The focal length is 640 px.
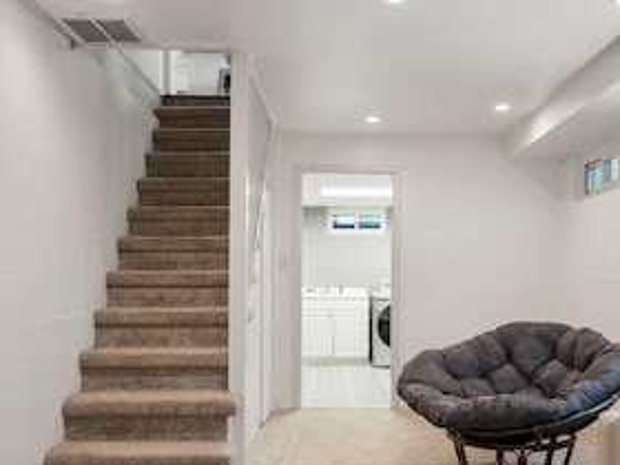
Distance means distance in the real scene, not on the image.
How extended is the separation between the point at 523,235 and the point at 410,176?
1.10m

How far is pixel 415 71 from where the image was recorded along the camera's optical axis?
381 centimetres

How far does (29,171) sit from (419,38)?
76.7 inches

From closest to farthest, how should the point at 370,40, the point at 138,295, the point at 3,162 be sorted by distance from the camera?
the point at 3,162 → the point at 370,40 → the point at 138,295

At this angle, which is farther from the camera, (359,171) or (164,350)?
(359,171)

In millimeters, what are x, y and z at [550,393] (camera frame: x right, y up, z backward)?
(1339, -894, -3419)

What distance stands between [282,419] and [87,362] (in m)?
1.82

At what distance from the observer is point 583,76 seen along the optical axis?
3740 mm

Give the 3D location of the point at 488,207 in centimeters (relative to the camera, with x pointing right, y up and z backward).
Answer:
(154, 21, -544)

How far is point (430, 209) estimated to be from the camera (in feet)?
17.9

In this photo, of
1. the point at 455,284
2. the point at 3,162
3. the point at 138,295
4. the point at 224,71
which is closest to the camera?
the point at 3,162

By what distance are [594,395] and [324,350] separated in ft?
18.4

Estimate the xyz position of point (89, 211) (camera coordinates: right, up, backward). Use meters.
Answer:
(-1.22, 0.11, -3.71)

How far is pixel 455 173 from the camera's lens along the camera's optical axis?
17.9 ft

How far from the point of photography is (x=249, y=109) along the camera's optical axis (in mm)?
3668

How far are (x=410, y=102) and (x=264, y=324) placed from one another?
1.92 meters

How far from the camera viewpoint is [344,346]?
829cm

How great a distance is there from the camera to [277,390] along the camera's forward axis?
17.3 feet

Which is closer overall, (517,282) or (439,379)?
(439,379)

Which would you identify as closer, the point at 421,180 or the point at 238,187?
the point at 238,187

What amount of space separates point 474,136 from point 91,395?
3683 millimetres

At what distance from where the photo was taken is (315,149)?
5.45 meters

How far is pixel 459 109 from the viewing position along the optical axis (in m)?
4.64
